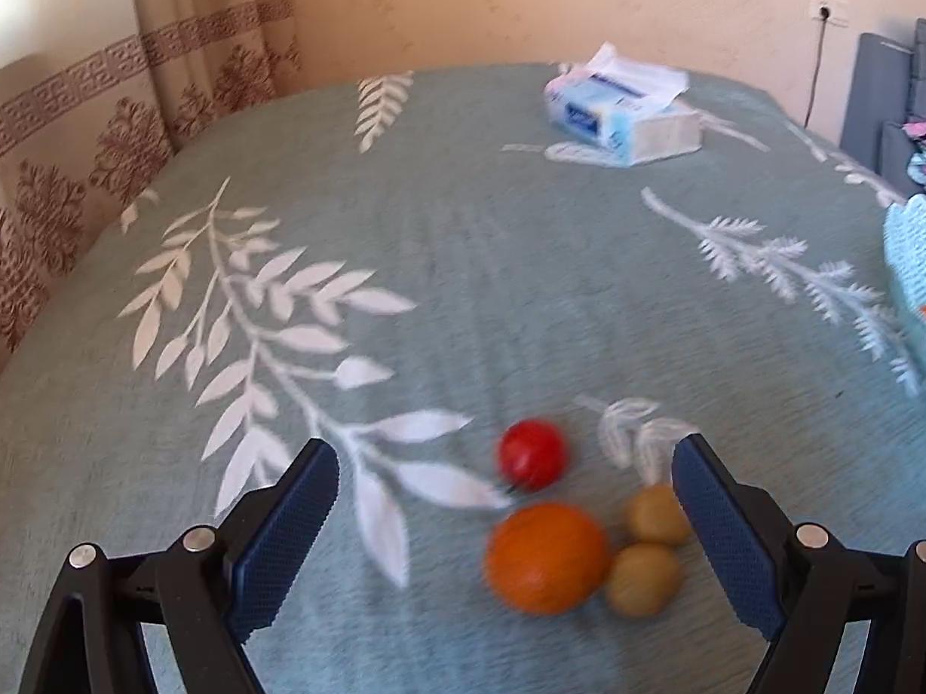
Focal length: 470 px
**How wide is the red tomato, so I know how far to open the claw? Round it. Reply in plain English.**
roughly 3 cm

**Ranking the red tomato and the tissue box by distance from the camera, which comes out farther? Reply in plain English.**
The tissue box is more distant.

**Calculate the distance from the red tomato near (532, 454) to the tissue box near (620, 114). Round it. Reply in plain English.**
I get 29 cm.

